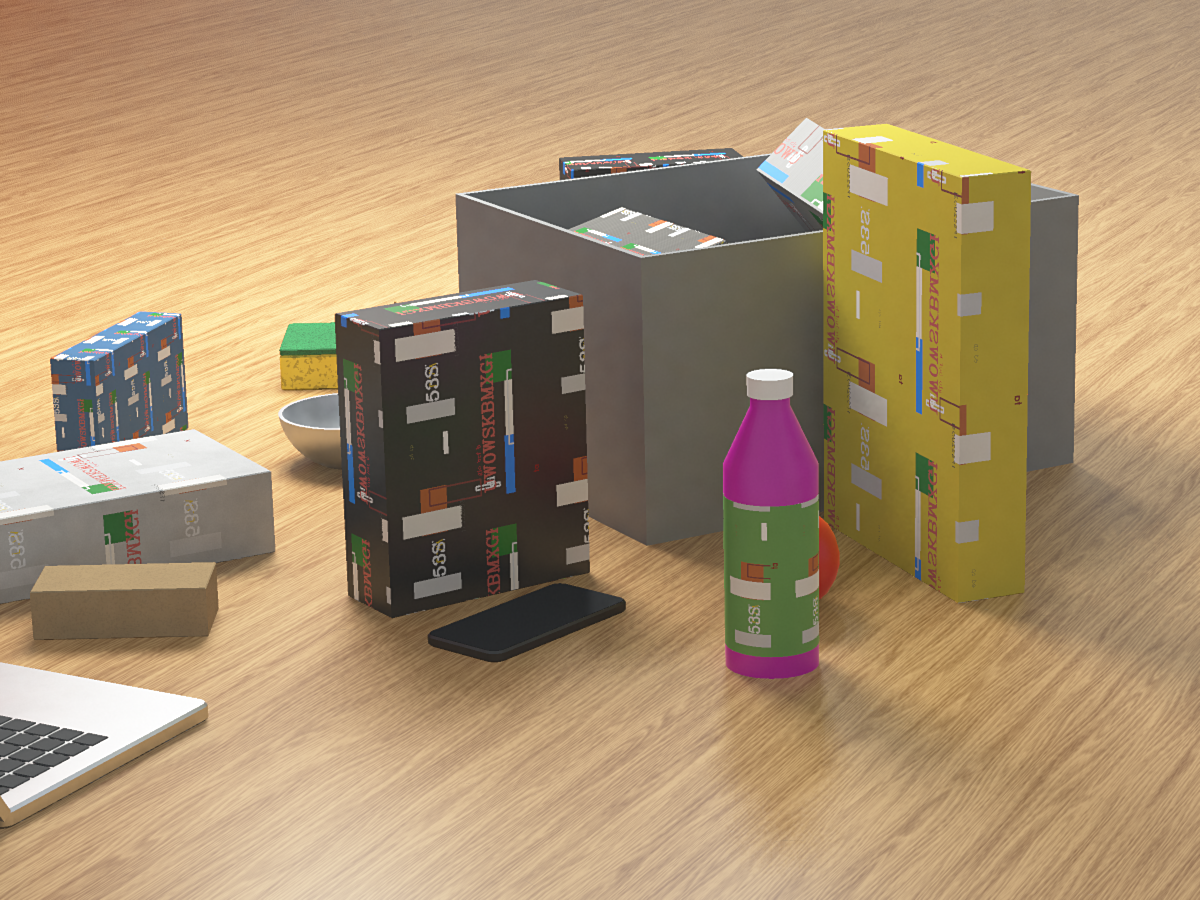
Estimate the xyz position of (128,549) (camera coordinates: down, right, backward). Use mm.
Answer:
(73, -344, -2208)

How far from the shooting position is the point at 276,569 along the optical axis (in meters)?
2.23

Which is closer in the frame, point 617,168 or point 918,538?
point 918,538

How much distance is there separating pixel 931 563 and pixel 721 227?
0.53 meters

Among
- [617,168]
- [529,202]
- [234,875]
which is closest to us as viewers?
[234,875]

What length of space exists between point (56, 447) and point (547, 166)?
1316mm

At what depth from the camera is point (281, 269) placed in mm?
3228

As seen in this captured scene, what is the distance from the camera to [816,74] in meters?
4.43

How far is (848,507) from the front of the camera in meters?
2.27

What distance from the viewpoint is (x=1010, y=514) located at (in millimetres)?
2117

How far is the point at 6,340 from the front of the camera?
115.97 inches

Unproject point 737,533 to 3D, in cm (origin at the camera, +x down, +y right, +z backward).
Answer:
(5.4, 8.9, -196.6)

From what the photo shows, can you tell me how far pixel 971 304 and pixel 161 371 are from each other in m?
0.80

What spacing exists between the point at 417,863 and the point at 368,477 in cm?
45.9

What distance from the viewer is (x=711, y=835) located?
1.74 m

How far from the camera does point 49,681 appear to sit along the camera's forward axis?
1975 millimetres

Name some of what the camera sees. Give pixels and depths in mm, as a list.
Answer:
- phone (526, 622): 2077 mm

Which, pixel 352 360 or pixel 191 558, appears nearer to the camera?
pixel 352 360
